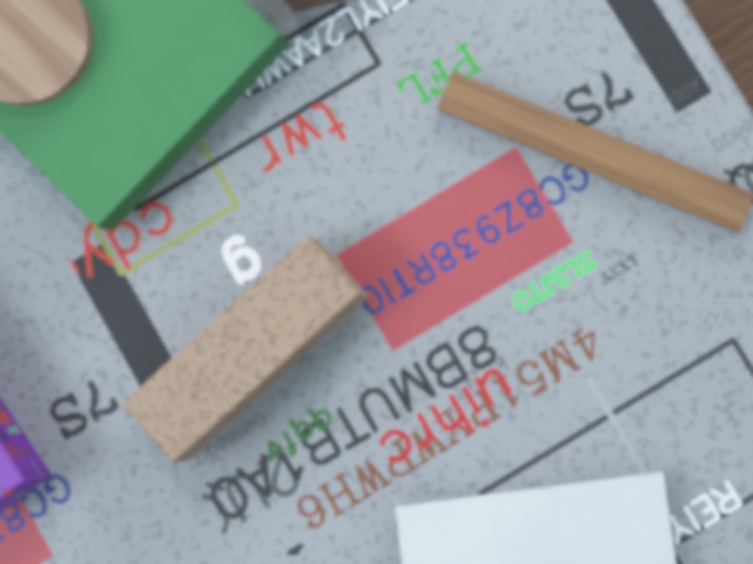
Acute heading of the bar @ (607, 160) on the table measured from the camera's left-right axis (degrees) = 23
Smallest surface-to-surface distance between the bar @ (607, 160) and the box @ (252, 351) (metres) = 0.059
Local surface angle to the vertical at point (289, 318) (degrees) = 90
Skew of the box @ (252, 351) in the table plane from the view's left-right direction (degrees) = 42
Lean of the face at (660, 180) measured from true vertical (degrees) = 90
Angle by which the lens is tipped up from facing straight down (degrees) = 7
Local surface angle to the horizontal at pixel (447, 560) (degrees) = 0
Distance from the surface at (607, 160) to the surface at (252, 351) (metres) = 0.132
